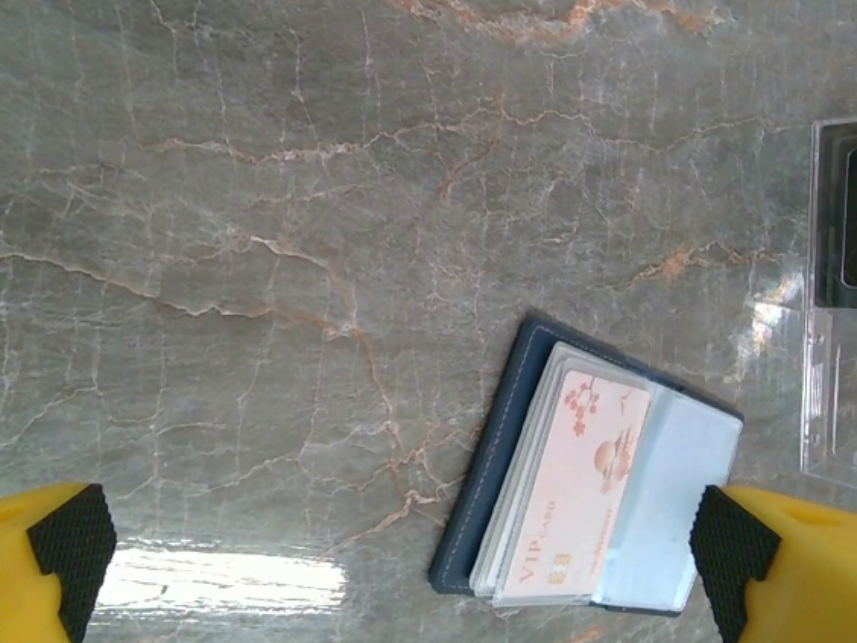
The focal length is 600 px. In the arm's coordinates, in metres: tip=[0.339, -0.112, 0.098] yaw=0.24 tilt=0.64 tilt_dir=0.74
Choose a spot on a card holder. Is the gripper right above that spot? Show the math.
Card holder: at (480, 488)
Where the gripper would land: (234, 377)
Gap right in the image ~ 0.082 m
Gap up in the image ~ -0.054 m
Image right, in the arm's axes = (cos(yaw), sin(yaw)) = (cos(0.24), sin(0.24)) = (0.971, 0.238)
Image up, in the arm's axes = (-sin(yaw), cos(yaw)) = (-0.238, 0.971)
Move = gap right * image right + gap up * image up = 0.082 * (0.971, 0.238) + (-0.054) * (-0.238, 0.971) = (0.092, -0.033) m
Target = tip + move = (0.339, -0.112) + (0.092, -0.033) = (0.431, -0.145) m
Distance to move = sqrt(0.092**2 + (-0.033)**2) = 0.098 m
Lined up (within 0.02 m)? 0.098 >= 0.02, so no
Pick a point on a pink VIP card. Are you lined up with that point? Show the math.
Pink VIP card: at (584, 488)
Where the gripper would land: (234, 377)
Gap right in the image ~ 0.128 m
Gap up in the image ~ -0.064 m
Image right, in the arm's axes = (cos(yaw), sin(yaw)) = (cos(0.24), sin(0.24)) = (0.971, 0.238)
Image up, in the arm's axes = (-sin(yaw), cos(yaw)) = (-0.238, 0.971)
Move = gap right * image right + gap up * image up = 0.128 * (0.971, 0.238) + (-0.064) * (-0.238, 0.971) = (0.140, -0.032) m
Target = tip + move = (0.339, -0.112) + (0.140, -0.032) = (0.479, -0.144) m
Distance to move = sqrt(0.140**2 + (-0.032)**2) = 0.144 m
Lined up (within 0.02 m)? 0.144 >= 0.02, so no
